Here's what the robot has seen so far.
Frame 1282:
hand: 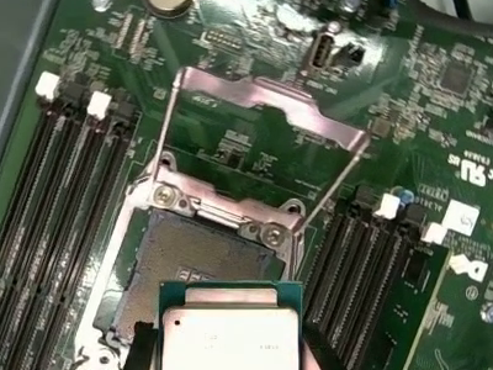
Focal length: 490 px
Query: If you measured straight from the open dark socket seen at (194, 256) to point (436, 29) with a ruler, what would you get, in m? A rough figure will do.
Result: 0.14 metres
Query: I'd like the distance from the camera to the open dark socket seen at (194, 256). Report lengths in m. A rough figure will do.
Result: 0.20 metres
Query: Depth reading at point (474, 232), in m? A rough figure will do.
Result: 0.21 metres
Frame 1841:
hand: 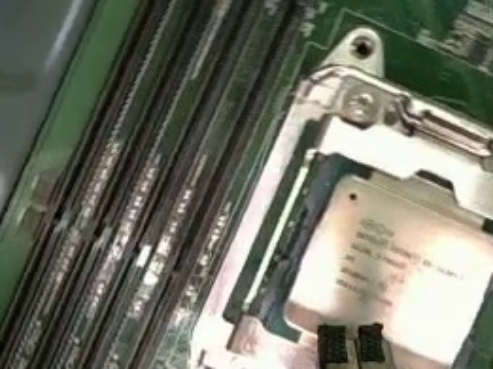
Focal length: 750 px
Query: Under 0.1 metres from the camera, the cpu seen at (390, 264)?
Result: No
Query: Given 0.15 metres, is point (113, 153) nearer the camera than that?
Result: No
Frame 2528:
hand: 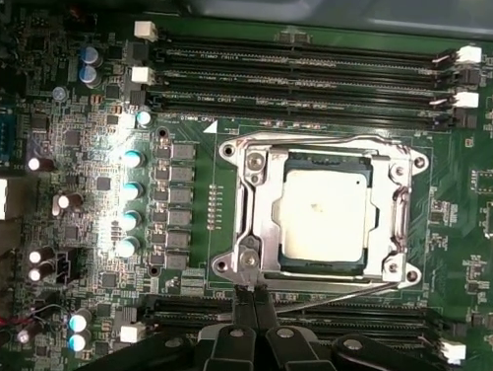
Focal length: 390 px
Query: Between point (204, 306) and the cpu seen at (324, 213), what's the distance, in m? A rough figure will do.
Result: 0.07 metres
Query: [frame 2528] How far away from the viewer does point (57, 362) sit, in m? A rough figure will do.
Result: 0.19 metres
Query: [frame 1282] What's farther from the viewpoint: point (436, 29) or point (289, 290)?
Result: Point (436, 29)
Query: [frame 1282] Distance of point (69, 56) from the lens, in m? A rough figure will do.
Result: 0.19 metres
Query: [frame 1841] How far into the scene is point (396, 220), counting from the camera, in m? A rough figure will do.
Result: 0.18 metres
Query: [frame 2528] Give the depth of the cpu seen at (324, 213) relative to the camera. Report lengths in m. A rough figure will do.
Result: 0.19 metres
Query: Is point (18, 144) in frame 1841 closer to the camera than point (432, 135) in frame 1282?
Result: Yes
